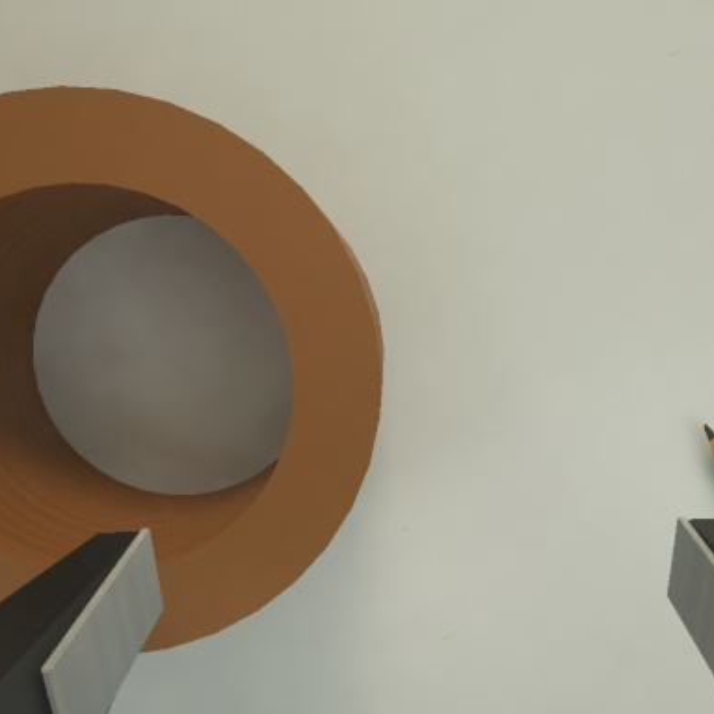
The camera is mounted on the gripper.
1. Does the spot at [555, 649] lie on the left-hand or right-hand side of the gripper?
Right
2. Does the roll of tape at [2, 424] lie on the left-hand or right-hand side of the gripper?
Left
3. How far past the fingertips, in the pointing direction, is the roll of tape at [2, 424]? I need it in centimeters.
About 4.3 cm
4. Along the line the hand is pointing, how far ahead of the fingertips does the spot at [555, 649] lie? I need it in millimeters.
About 51 mm
